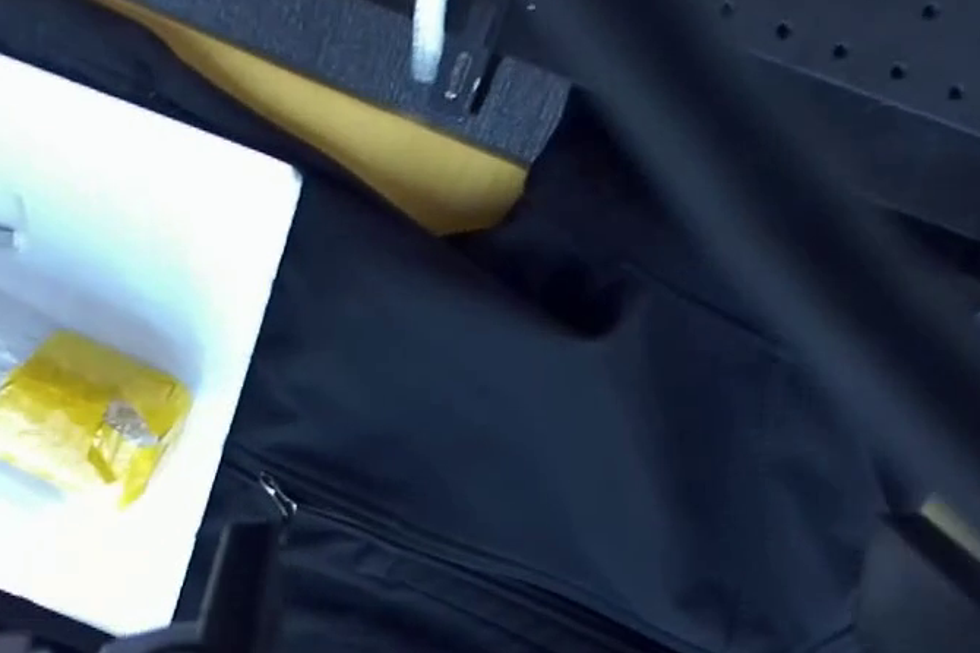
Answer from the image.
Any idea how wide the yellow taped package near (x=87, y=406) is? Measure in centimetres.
roughly 7.9 cm

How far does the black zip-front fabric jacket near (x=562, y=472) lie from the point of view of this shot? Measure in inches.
roughly 21.5 in

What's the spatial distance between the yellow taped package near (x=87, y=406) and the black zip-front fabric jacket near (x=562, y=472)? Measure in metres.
roughly 0.236 m

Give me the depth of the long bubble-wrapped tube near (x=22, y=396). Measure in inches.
roughly 19.9 in

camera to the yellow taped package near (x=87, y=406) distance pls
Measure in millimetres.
roughly 507 mm

